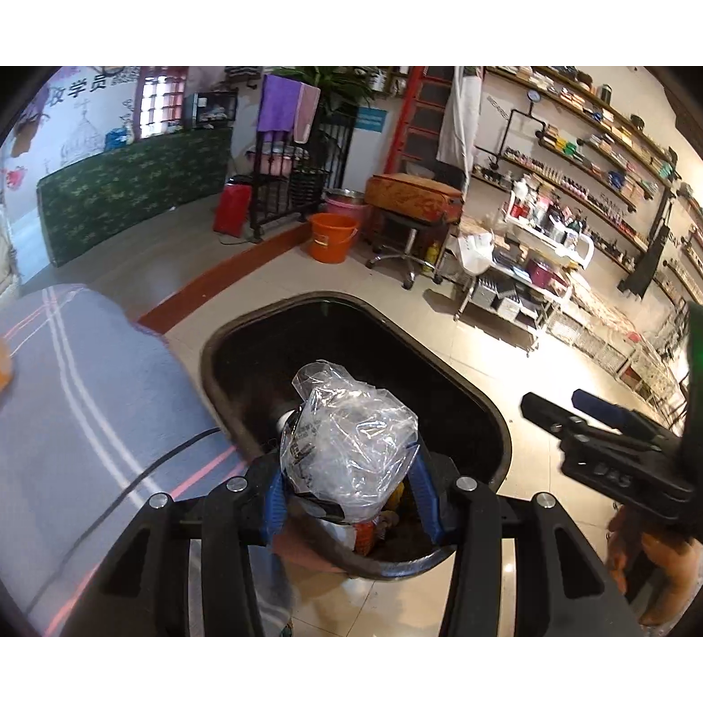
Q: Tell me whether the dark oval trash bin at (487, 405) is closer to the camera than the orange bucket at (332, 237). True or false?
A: True.
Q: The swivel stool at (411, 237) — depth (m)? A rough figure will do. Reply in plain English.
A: The depth is 1.60 m.
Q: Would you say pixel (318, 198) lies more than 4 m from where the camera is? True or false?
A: False.
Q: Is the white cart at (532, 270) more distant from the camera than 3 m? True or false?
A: False.
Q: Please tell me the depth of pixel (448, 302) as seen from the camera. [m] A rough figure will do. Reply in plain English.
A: Somewhere near 1.57 m.
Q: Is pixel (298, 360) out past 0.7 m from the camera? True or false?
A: False.
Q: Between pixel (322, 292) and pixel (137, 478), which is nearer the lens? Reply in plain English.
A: Looks like pixel (137, 478).
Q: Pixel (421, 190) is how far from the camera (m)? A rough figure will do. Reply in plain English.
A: 1.22 m.
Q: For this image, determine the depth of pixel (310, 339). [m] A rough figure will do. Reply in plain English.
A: Its depth is about 0.35 m.
